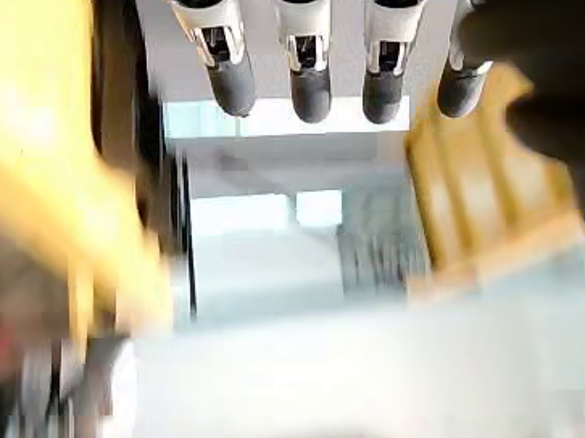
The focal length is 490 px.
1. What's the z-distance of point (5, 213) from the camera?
approximately 380 millimeters
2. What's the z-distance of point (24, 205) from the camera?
approximately 374 millimeters
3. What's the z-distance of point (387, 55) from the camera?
approximately 152 millimeters
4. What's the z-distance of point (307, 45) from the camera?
approximately 157 millimeters
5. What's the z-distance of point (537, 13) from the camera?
approximately 57 millimeters
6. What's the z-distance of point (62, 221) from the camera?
approximately 430 millimeters
